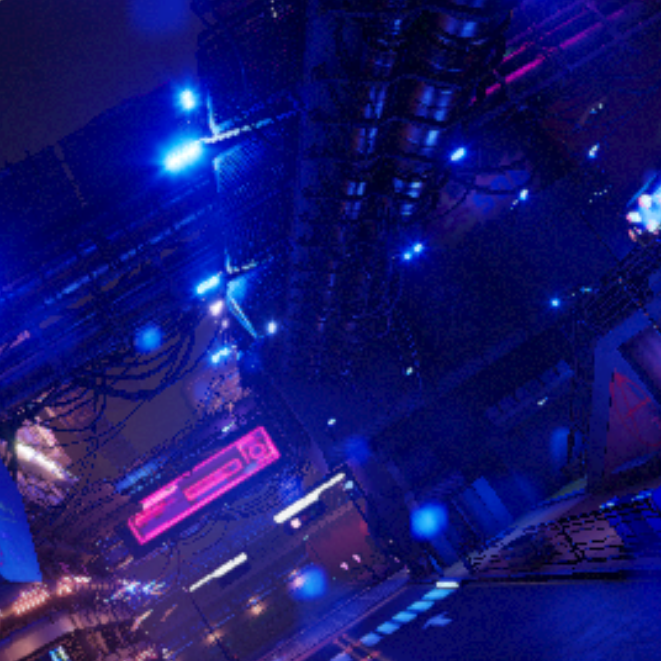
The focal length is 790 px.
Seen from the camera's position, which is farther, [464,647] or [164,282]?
[164,282]

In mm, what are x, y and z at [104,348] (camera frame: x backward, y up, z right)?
(-27617, -776, -8117)

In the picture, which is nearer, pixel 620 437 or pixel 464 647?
pixel 464 647

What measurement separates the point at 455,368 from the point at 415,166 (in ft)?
74.5

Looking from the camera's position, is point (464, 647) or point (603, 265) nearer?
point (464, 647)

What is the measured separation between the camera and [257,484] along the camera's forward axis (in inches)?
2361

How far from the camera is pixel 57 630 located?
32.6m

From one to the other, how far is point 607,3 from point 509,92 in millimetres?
6766

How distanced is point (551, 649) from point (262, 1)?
528 inches

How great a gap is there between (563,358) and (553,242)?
20.2 ft

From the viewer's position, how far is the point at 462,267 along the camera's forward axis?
42782 mm

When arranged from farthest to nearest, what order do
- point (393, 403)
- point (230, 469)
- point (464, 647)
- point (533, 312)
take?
point (230, 469) → point (533, 312) → point (393, 403) → point (464, 647)

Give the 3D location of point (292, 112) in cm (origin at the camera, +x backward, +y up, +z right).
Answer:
(-1803, 468, -93)

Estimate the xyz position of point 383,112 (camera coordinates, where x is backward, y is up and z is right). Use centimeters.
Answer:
(-1840, 473, 108)

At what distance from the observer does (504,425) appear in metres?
39.9

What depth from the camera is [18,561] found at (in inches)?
766

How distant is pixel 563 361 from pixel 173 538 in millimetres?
31622

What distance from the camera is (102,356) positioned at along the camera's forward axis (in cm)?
2839

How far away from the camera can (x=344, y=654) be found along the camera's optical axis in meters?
32.2

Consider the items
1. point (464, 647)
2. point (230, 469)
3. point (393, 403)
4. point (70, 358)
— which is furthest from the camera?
point (230, 469)

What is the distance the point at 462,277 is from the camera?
4275 cm

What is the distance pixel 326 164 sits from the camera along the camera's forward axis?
21.4 meters

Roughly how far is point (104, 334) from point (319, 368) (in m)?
12.1
